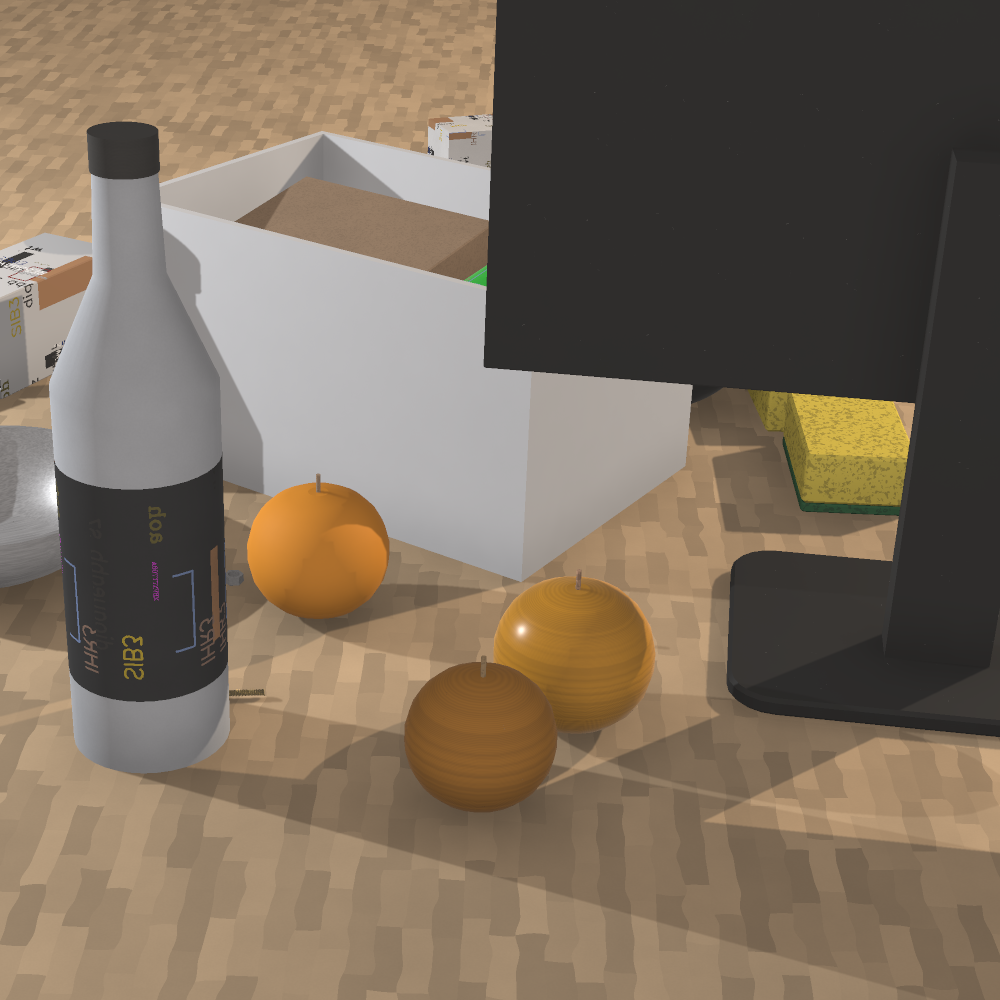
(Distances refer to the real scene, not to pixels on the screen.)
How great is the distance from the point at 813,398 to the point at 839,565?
7.22 inches

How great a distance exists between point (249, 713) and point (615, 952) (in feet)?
0.815

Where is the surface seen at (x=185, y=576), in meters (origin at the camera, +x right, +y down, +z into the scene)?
(-0.144, 0.035, 0.866)

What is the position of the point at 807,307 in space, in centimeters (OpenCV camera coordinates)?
(15.5, -9.7, 95.8)

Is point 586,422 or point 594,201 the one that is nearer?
point 594,201

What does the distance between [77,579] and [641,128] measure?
1.140 feet

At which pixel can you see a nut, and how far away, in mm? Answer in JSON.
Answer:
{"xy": [234, 577], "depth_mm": 1071}

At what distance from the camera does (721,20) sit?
90.2cm

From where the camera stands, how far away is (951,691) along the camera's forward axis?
0.979 m

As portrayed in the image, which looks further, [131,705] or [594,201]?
[594,201]

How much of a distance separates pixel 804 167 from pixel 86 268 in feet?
2.000

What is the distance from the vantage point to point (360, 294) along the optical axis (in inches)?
42.53

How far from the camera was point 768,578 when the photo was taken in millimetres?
1084

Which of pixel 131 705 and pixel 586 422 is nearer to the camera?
pixel 131 705

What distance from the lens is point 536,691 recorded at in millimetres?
874

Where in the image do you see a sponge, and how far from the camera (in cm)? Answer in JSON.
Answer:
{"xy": [845, 454], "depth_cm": 117.2}

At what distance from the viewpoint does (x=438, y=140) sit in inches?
54.99

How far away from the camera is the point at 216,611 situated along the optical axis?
35.12 inches

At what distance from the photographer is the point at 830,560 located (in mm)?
1107
